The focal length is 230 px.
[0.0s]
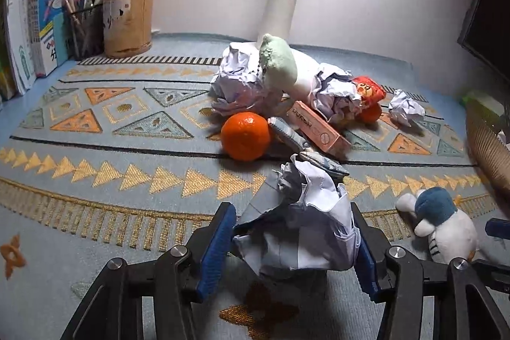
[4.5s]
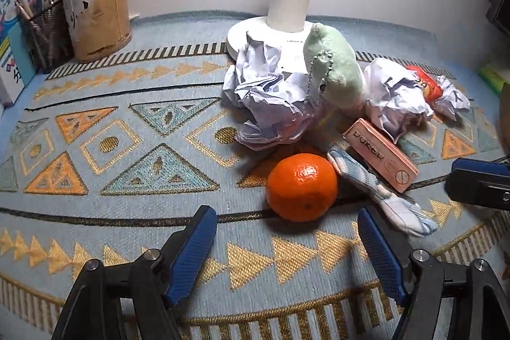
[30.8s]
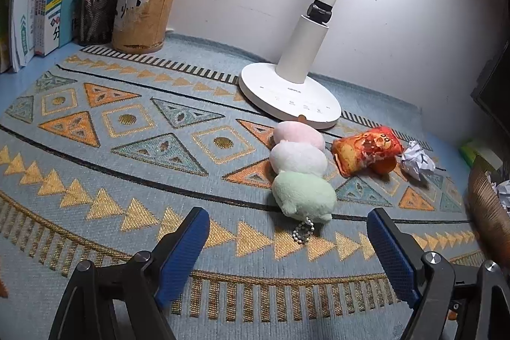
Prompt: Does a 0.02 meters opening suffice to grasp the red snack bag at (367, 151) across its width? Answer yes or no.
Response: no

